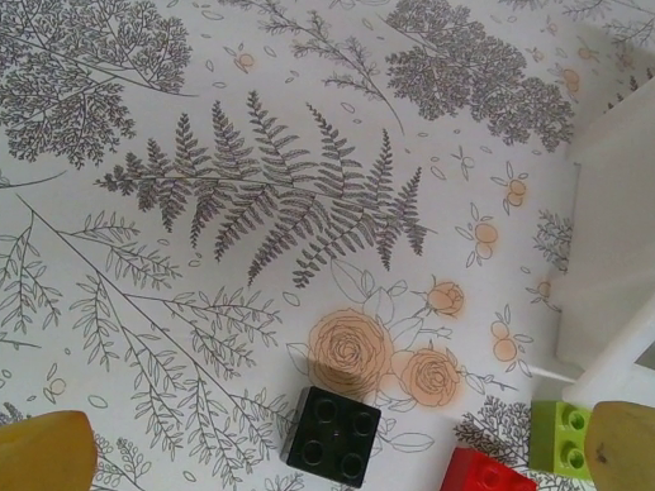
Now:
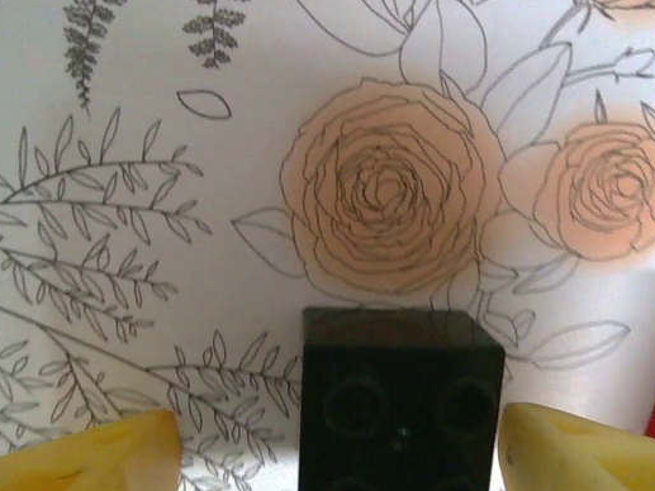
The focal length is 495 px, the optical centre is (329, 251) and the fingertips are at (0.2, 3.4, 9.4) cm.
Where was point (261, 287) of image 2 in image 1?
[289, 374]
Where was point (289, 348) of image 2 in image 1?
[291, 405]
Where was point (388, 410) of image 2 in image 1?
[336, 417]
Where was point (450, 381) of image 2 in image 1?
[359, 414]
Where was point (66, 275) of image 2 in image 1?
[214, 344]
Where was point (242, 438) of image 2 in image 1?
[257, 442]
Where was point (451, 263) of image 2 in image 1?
[366, 388]
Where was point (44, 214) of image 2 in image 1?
[217, 318]
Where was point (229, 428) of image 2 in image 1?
[254, 435]
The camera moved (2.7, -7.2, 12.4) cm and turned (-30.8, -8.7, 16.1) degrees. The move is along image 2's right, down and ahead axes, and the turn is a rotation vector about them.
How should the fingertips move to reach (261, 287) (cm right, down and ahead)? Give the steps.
Match in image 1: (289, 374)
Lens distortion: small
Corrected for the turn = (289, 374) rotated by (30.8, 8.7, -16.1) degrees = (363, 100)
Shift in y = 100 - 287 = -187 px
Pixels from centre = 100 - 251 = -151 px
Depth = (focal length · move down - pixels from centre · move ahead) / shift = (495 · (-7.2) - (-151) · 12.4) / (-187) = (-3564 - (-1872.4)) / (-187) = -1691.6 / (-187) = 9.0 cm
Right of the camera = (x - centre x) · depth / focal length = (261 - 329) · 9.0 / 495 = -1.2 cm
Down from the camera = (y - centre y) · depth / focal length = (287 - 251) · 9.0 / 495 = 0.7 cm
From the fingertips = (right, down, depth) - fingertips = (-1.2, 0.7, 9.0) - (0.2, 3.4, 9.4) = (-1.4, -2.7, -0.4) cm
Between the fingers? no
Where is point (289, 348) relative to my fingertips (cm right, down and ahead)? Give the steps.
Match in image 1: (291, 405)
Lens distortion: small
Corrected for the turn = (291, 405) rotated by (30.8, 8.7, -16.1) degrees = (373, 129)
Shift in y = 129 - 348 = -219 px
Pixels from centre = 129 - 251 = -122 px
Depth = (focal length · move down - pixels from centre · move ahead) / shift = (495 · (-7.2) - (-122) · 12.4) / (-219) = (-3564 - (-1512.8)) / (-219) = -2051.2 / (-219) = 9.4 cm
Right of the camera = (x - centre x) · depth / focal length = (289 - 329) · 9.4 / 495 = -0.8 cm
Down from the camera = (y - centre y) · depth / focal length = (348 - 251) · 9.4 / 495 = 1.8 cm
From the fingertips = (right, down, depth) - fingertips = (-0.8, 1.8, 9.4) - (0.2, 3.4, 9.4) = (-1.0, -1.6, 0.0) cm
Between the fingers? maybe
